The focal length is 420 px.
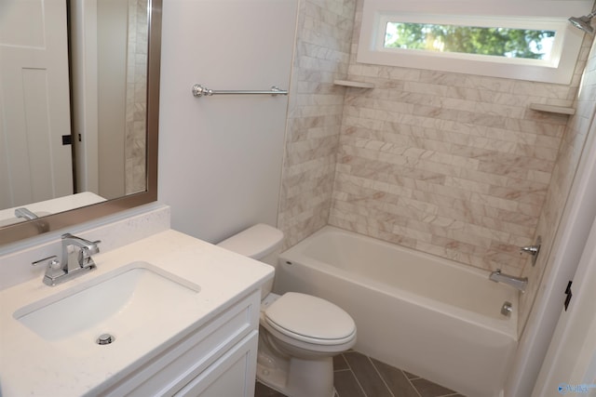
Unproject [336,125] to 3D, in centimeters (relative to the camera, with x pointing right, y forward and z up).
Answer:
(27, 292, 51)

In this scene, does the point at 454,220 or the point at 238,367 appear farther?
the point at 454,220

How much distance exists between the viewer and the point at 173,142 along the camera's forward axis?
1638 millimetres

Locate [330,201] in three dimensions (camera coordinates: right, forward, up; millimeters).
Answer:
(242, 3137, -21)

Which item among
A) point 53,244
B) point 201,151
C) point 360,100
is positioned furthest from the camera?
point 360,100

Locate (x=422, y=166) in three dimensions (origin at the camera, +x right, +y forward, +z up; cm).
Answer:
(83, 277, 21)

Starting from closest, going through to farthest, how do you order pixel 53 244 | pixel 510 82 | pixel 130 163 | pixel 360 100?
pixel 53 244 → pixel 130 163 → pixel 510 82 → pixel 360 100

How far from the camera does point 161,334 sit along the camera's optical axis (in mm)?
1057

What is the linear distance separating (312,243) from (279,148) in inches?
31.1

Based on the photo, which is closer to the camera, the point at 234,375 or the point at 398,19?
the point at 234,375

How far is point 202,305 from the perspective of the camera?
3.93 ft

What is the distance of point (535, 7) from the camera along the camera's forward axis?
2.29 m

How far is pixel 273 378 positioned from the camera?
7.06 feet

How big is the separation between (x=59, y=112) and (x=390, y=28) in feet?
7.18

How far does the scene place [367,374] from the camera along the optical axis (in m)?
2.28

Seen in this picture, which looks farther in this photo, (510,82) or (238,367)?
(510,82)

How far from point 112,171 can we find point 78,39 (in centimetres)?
43

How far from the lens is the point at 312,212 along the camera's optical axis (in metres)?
2.90

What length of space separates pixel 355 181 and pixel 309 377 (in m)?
1.45

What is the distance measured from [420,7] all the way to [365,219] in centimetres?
144

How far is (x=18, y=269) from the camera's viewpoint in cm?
117

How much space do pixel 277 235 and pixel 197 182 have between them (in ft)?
1.77

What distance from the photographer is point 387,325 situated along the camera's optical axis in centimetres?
232
